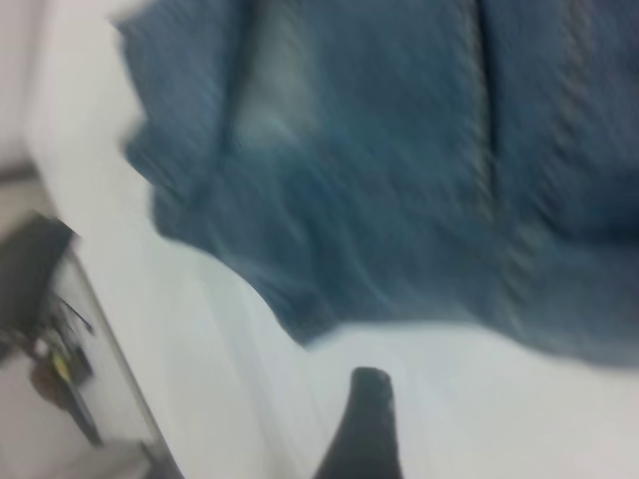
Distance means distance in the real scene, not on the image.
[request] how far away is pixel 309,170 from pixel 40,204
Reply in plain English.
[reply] Around 798 millimetres.
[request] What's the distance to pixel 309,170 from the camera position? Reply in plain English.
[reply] Approximately 344 millimetres.
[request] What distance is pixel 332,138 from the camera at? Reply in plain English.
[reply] The camera is 314 millimetres from pixel 332,138.
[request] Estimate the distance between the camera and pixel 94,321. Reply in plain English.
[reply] I'd say 1775 millimetres.
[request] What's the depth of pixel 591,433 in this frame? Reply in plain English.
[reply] Depth: 251 millimetres.
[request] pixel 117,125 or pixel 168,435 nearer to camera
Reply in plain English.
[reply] Pixel 117,125 is closer to the camera.
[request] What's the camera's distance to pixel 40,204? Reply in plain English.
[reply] Pixel 40,204 sits about 1012 millimetres away.
